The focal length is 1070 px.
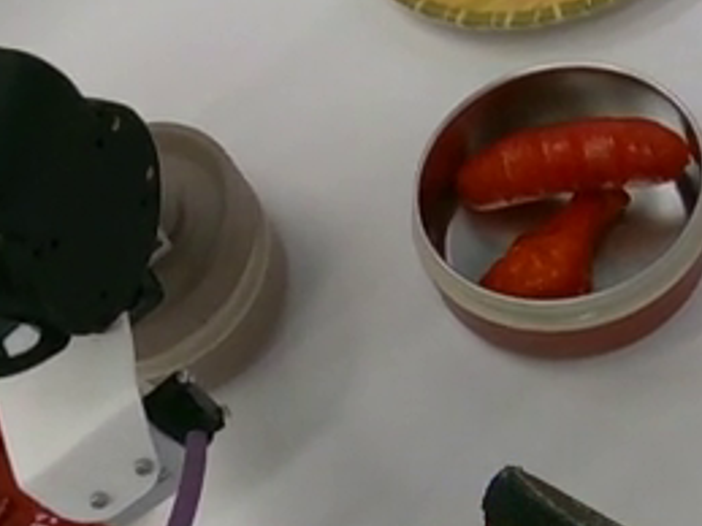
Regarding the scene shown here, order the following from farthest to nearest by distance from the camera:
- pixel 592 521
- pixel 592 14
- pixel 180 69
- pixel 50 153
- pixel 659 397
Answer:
1. pixel 180 69
2. pixel 592 14
3. pixel 659 397
4. pixel 50 153
5. pixel 592 521

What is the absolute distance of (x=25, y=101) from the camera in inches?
8.93

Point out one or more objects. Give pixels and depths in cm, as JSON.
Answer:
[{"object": "tin", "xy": [695, 245], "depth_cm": 41.6}]

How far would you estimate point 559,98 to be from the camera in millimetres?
464

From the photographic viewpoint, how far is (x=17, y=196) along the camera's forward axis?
22.3cm

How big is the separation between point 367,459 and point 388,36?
22.4 centimetres

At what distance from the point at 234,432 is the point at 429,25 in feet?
0.749

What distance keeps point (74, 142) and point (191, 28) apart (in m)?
0.376

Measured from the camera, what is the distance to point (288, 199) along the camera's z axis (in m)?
0.527

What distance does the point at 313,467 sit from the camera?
0.457 m

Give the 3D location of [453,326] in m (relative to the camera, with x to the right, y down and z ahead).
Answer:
(0.043, 0.028, 0.473)

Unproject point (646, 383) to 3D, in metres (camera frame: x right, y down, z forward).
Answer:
(0.115, 0.049, 0.441)

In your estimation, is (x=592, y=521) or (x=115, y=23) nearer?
(x=592, y=521)

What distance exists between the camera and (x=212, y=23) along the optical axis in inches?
23.43

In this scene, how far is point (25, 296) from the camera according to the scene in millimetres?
237

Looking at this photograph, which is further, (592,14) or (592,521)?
(592,14)

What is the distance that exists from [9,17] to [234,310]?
1.001 feet

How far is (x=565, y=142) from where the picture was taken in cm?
44.4
